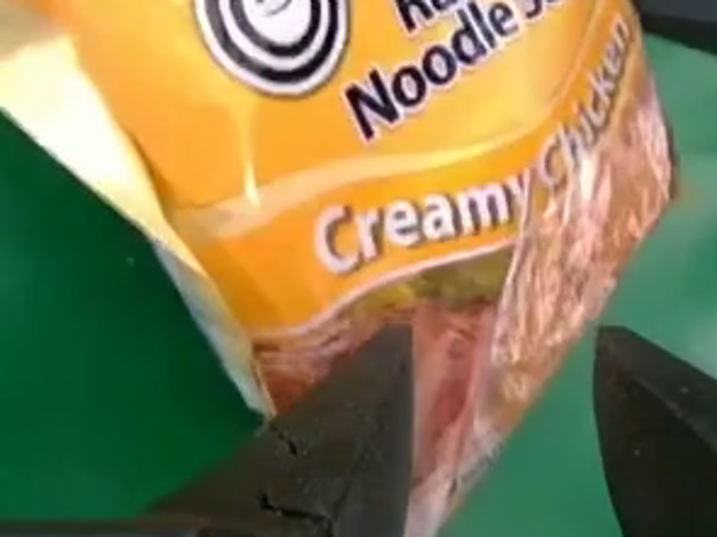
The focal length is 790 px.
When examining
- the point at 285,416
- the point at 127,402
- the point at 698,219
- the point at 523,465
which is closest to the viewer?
the point at 285,416

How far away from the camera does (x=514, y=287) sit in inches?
5.11

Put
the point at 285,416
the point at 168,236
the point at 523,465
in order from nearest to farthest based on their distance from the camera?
the point at 285,416
the point at 168,236
the point at 523,465

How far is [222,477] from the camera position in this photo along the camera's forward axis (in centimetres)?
6.7

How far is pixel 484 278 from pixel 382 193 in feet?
0.076

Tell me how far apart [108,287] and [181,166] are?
28 mm

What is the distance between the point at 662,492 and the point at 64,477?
0.079 metres

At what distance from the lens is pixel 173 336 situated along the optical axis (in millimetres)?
125

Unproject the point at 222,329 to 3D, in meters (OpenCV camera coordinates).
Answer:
(-0.017, 0.008, 0.106)

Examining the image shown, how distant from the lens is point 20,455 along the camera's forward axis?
0.359ft

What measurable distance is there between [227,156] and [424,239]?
33 mm

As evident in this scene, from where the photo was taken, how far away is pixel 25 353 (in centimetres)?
10.9

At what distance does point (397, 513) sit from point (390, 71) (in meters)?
0.062

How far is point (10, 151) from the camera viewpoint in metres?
0.107

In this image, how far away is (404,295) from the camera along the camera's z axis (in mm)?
116

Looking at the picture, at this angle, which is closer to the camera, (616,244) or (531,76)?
(531,76)

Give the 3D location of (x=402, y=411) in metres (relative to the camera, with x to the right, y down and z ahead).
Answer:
(0.005, 0.016, 0.089)

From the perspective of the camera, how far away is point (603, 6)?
0.145 m

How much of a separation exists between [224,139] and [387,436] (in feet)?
0.142

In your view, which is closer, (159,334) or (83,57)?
(83,57)

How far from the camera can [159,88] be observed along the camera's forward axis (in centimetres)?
9.6

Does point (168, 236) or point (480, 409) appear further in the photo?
point (480, 409)

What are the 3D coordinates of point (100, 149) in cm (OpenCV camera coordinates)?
(-3.0, -1.4, 9.5)
